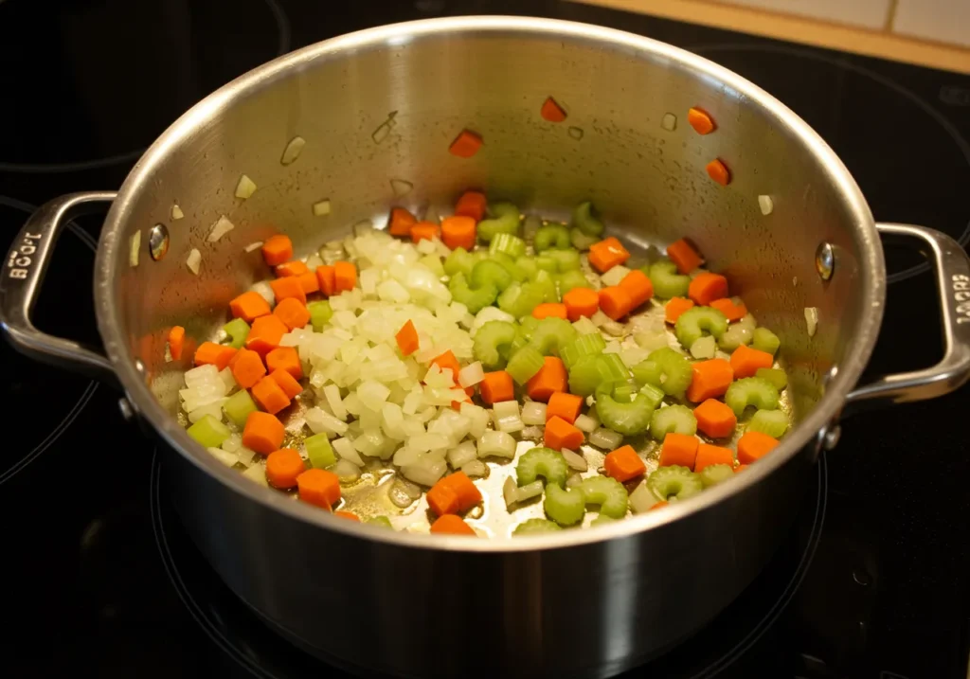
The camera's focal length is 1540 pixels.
[INFO] estimated width of the chopped celery located at (622, 411): 1.6 cm
[INFO] the green celery piece located at (751, 395) longest visible dimension: 2.0 cm
[INFO] the vegetable mixture located at (484, 375) estimated length: 23.1 cm
